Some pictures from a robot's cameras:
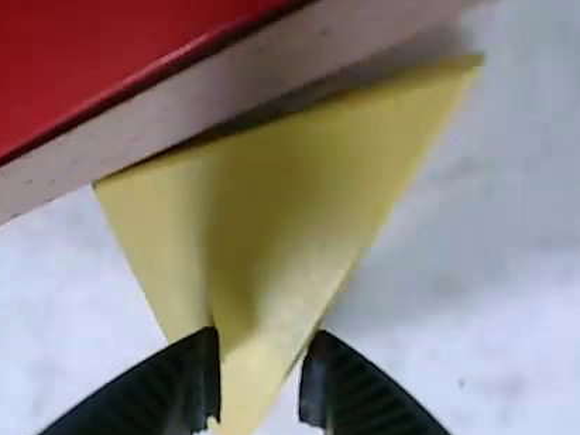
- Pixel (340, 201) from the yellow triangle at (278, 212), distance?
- roughly 1 centimeter
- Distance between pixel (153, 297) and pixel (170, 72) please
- roughly 5 centimeters
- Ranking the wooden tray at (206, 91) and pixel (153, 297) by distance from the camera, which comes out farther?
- pixel (153, 297)
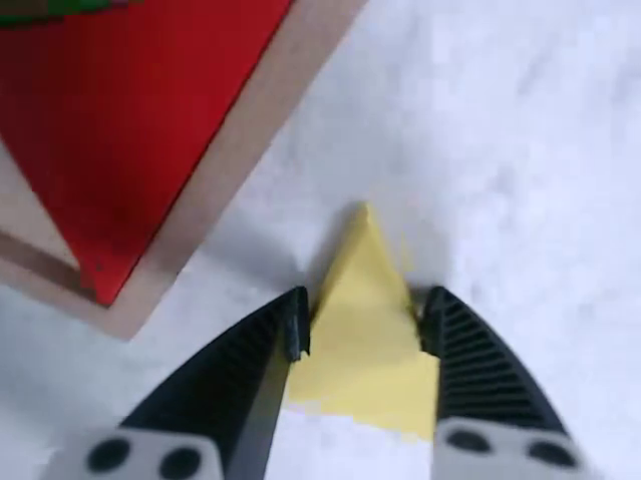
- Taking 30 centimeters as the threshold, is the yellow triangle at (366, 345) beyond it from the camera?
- no
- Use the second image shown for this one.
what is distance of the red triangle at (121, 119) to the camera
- roughly 9 centimeters
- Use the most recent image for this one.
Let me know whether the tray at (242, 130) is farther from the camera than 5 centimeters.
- yes
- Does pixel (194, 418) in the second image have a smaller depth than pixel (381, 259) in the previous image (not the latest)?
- yes
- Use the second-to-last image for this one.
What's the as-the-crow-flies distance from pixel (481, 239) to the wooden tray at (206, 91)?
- roughly 5 centimeters
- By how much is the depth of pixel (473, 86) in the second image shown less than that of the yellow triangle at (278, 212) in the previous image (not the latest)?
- 2 centimeters
